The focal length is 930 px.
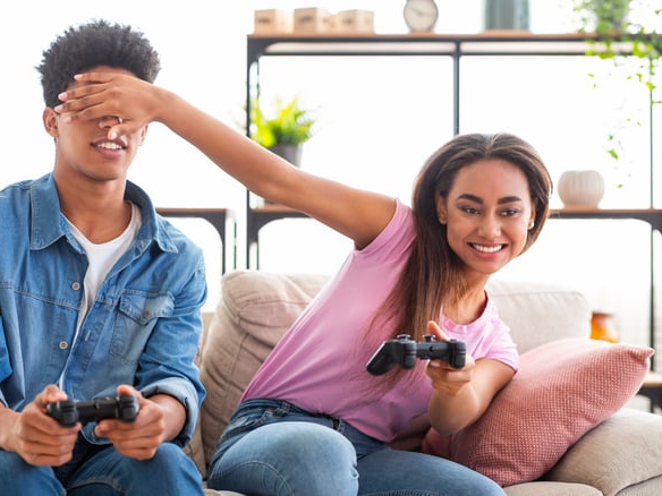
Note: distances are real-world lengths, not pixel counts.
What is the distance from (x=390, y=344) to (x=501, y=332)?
0.61 metres

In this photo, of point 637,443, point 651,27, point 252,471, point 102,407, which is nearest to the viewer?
point 102,407

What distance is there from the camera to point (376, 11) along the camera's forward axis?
3.31 meters

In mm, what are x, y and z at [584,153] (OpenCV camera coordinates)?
(889, -332, 3249)

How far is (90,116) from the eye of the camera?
1482 mm

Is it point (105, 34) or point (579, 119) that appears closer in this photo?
point (105, 34)

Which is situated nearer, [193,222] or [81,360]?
[81,360]

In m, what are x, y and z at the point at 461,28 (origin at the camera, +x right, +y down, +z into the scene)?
(0.47, -0.78, 3.31)

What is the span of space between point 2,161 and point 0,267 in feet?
6.06

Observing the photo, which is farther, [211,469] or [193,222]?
[193,222]

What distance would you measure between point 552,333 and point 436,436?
0.51 meters

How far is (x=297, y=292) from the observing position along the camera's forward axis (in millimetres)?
2191

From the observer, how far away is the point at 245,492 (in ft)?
5.15

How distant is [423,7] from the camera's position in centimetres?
297

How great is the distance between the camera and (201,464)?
206 cm

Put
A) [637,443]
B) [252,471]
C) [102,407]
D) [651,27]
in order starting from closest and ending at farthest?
[102,407]
[252,471]
[637,443]
[651,27]

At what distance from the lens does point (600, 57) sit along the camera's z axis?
2912mm

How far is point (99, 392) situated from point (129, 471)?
256mm

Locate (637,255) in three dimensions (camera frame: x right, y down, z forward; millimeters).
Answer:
(1078, 26, 3254)

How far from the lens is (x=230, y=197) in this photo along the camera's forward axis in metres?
3.27

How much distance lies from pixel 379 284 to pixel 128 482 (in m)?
0.61

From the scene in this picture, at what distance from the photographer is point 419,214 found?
6.00ft

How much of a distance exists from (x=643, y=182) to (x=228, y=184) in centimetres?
144
